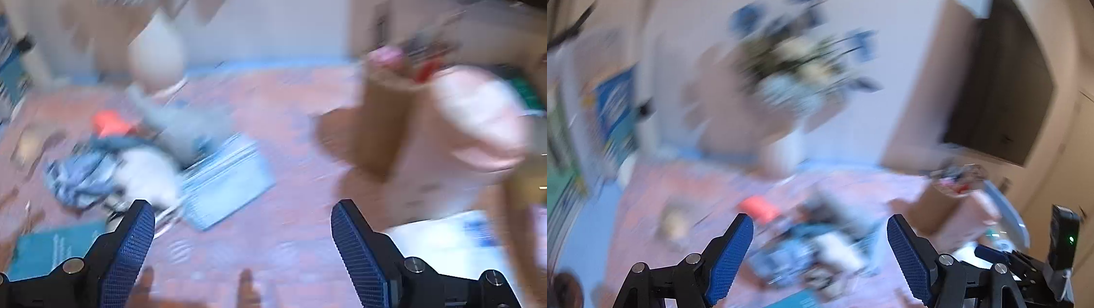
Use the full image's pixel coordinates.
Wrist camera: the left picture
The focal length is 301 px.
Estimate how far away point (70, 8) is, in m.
0.481
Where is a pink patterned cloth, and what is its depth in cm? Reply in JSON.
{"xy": [287, 92], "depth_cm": 41.1}
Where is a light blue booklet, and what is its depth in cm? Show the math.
Location: (227, 185)
Endpoints: (178, 212), (262, 154)
Apparent size = √((262 - 178)² + (212 - 154)²) = 102 px
True size ≈ 10.0 cm
Distance = focal length · true size / apparent size = 301 · 10.0 / 102 = 29.5 cm
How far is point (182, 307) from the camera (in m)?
0.217
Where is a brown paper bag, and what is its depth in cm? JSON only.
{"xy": [379, 117], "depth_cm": 24.4}
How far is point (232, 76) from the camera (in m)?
0.464
